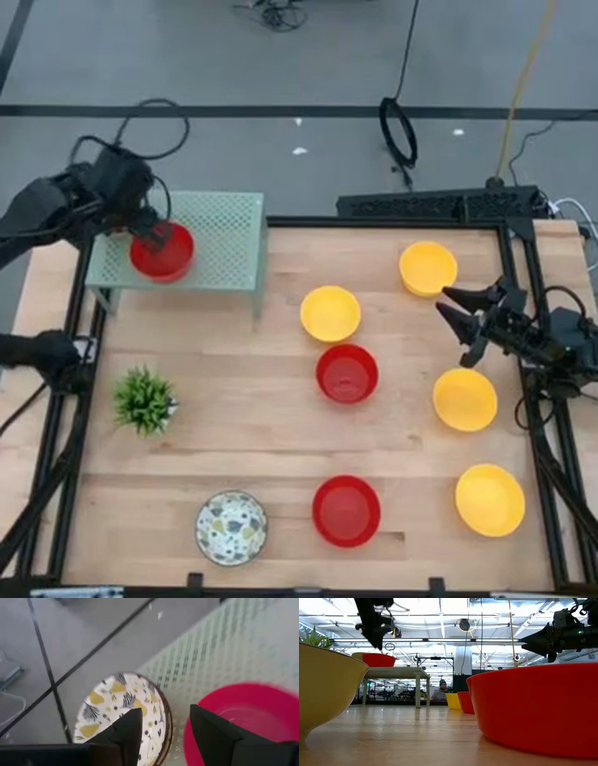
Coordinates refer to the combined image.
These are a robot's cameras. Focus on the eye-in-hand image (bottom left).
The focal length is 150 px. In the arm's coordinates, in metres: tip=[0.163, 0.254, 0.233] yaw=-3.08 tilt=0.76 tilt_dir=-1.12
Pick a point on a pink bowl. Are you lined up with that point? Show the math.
Pink bowl: pixel (243, 714)
Where the gripper would land if lowered straight down: (185, 722)
Error right in the picture ≈ 0.067 m
Error up in the picture ≈ 0.005 m
Picture right, in the arm's axes = (cos(yaw), sin(yaw)) = (cos(-3.08), sin(-3.08)) = (-0.998, -0.062)
Picture up, in the arm's axes = (-sin(yaw), cos(yaw)) = (0.062, -0.998)
Move = error right · picture right + error up · picture up = 0.067 · (-0.998, -0.062) + 0.005 · (0.062, -0.998) = (-0.067, -0.009) m
New position = tip + move = (0.163, 0.254) + (-0.067, -0.009) = (0.096, 0.245) m
Length of the move = √((-0.067)² + (-0.009)²) = 0.068 m
Lined up (within 0.02 m)? 0.068 ≥ 0.02, so no
